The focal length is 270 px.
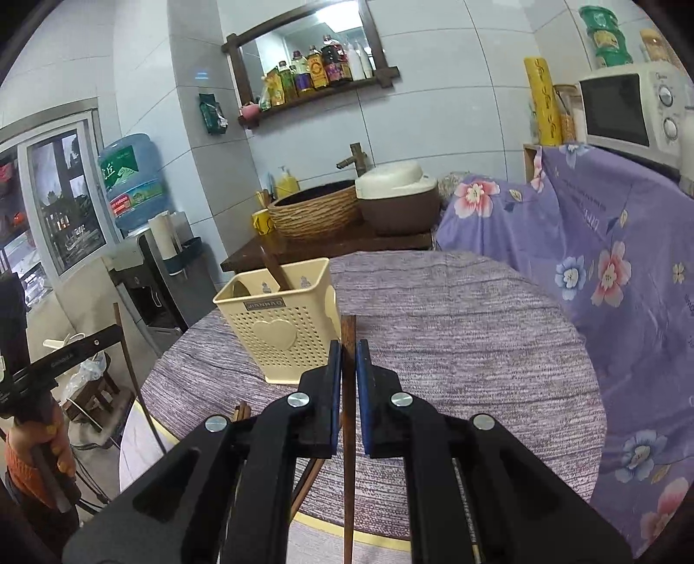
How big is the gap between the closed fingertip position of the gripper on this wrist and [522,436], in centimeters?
22.9

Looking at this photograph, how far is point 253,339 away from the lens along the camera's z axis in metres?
0.322

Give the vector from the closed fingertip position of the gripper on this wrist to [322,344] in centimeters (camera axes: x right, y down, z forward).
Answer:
(-3.1, 3.9, 17.8)

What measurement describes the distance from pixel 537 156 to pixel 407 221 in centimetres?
60.6

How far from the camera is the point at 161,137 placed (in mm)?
808

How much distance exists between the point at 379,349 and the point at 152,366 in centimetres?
126.3

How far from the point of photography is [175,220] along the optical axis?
0.932 meters

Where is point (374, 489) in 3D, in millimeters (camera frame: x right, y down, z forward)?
(26, 205, 201)

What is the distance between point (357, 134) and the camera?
1.050 m

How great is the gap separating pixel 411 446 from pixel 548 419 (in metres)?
0.269

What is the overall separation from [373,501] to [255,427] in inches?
8.62

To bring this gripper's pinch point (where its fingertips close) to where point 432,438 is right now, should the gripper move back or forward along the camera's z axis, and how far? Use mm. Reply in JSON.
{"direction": "back", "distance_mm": 72}

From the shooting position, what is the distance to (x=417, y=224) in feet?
2.378

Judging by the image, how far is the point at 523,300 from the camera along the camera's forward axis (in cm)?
36.5

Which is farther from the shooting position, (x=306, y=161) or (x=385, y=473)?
(x=306, y=161)

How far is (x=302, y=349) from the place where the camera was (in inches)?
12.58

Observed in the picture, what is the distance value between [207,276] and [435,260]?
0.998m

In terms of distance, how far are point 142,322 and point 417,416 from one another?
139.6cm

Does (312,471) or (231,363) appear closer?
(312,471)

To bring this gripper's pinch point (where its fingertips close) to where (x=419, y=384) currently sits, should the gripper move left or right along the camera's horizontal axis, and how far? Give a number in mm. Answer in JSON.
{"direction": "right", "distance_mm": 88}

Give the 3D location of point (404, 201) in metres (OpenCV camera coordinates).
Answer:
(0.149, -0.208, 0.678)

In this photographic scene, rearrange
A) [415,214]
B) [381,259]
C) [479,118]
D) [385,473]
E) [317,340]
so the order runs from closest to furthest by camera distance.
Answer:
[385,473] → [317,340] → [381,259] → [415,214] → [479,118]

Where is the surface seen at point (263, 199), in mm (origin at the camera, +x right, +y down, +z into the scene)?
(-418, -401, 1234)

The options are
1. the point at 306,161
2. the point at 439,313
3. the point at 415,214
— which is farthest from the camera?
the point at 306,161

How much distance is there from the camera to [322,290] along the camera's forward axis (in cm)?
28.5

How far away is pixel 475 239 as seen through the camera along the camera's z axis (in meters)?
0.656

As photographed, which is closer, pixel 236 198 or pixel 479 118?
pixel 479 118
